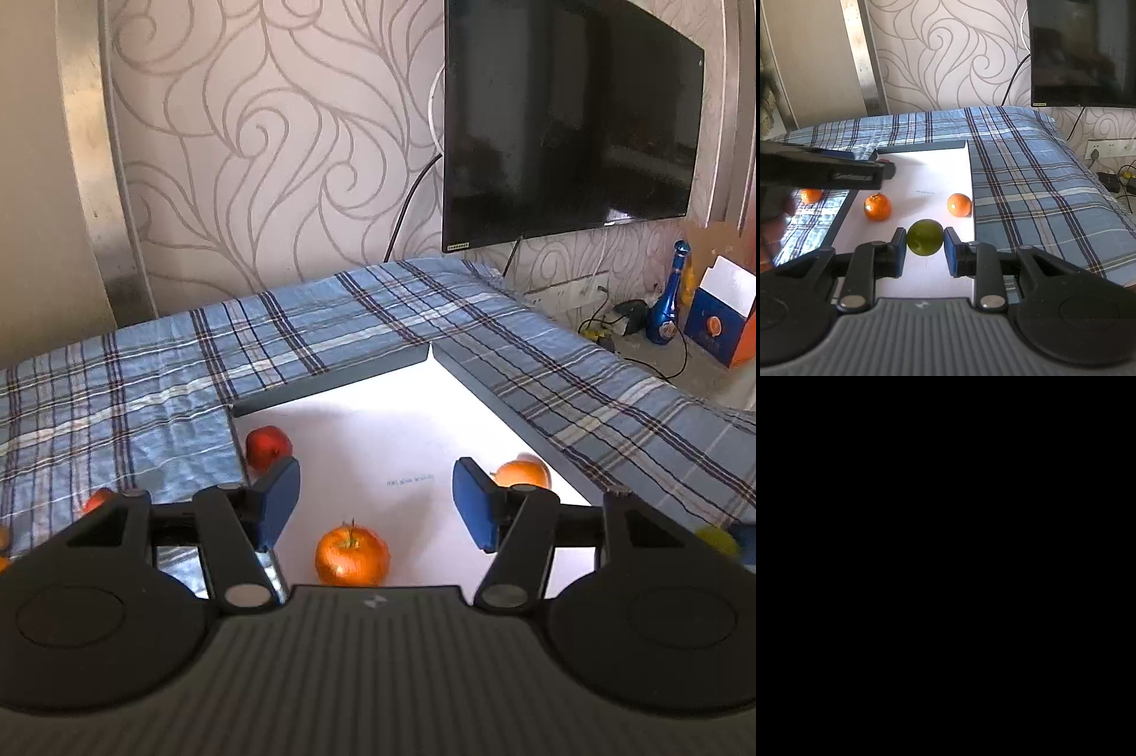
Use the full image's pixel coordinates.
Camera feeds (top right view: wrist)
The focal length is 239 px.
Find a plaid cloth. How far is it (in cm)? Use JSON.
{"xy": [1022, 183], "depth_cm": 35.5}
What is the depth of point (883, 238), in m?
0.302
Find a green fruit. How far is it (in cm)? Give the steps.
Pixel: (924, 236)
Edges: (925, 219), (925, 256)
Span in the image = 256 − 219 = 37 px
True span ≈ 2.4 cm
Distance = focal length × true span ÷ span in the image = 239 × 2.4 ÷ 37 = 15.5 cm
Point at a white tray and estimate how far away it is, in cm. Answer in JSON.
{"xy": [936, 176], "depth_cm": 39.6}
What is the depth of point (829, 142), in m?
0.594
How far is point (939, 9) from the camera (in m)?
0.570
